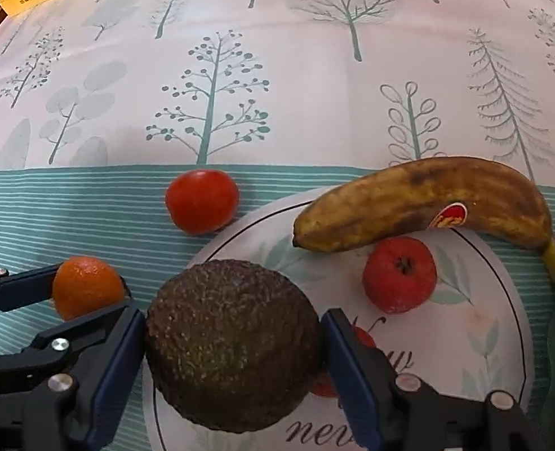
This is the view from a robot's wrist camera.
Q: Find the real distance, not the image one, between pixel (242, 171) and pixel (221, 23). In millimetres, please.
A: Looks like 151 millimetres.
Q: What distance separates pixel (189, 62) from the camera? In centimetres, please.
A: Estimated at 23.7 centimetres.
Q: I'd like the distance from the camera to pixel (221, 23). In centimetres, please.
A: 25.1 centimetres, roughly.
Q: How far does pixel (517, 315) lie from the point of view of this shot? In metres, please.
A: 0.147 metres or so.
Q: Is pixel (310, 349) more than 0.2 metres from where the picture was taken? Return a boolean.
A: False
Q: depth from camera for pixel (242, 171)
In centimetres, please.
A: The depth is 19.5 centimetres.
